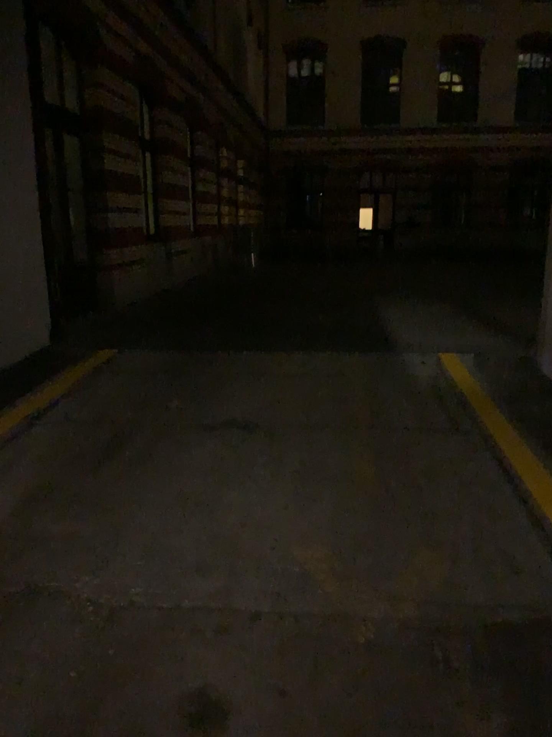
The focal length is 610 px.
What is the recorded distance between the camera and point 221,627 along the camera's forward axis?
2.18 metres

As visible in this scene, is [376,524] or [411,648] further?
[376,524]

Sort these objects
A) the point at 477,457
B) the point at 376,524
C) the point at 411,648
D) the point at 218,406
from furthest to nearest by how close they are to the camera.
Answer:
the point at 218,406 → the point at 477,457 → the point at 376,524 → the point at 411,648

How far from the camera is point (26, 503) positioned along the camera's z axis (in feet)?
9.98

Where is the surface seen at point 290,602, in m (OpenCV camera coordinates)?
(0.06, 0.92, 2.31)

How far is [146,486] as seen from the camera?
320 centimetres

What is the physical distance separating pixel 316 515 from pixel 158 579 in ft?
2.70

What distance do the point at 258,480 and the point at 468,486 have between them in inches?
43.2

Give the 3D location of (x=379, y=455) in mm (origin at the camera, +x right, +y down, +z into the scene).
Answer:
(610, 550, 3539)

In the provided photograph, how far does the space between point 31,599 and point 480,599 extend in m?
1.72

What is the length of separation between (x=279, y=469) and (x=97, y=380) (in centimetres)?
211

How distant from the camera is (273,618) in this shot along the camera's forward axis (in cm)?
222

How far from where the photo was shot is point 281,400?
174 inches

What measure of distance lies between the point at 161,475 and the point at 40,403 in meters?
1.52

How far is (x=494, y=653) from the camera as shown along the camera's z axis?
2043 millimetres

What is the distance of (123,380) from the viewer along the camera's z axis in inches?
191

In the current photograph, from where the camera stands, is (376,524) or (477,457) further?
(477,457)

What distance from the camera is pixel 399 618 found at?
2.21m

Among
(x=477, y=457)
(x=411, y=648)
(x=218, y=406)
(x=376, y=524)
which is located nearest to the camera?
(x=411, y=648)

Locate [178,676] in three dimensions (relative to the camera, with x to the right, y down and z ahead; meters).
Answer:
(-0.31, 1.02, 1.97)

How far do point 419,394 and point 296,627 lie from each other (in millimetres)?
2610

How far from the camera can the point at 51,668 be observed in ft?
6.59

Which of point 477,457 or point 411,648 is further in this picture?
point 477,457
